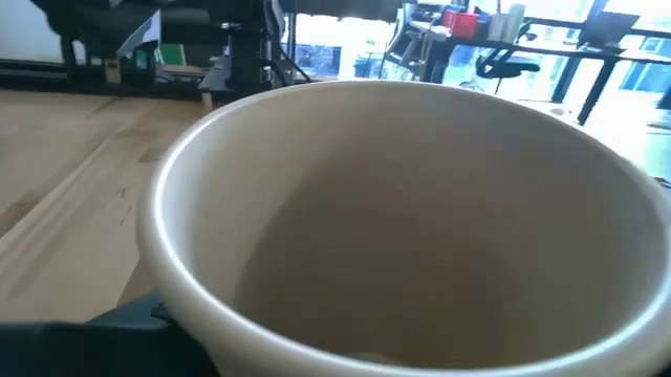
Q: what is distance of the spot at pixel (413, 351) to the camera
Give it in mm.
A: 124
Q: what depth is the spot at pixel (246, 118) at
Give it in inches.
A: 3.2
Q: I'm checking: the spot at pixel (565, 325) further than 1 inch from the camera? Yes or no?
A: yes
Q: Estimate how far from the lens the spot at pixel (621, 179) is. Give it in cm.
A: 6.5
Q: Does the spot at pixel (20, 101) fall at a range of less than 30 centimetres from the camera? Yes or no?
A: no
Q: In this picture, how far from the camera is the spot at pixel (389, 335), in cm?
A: 12.7
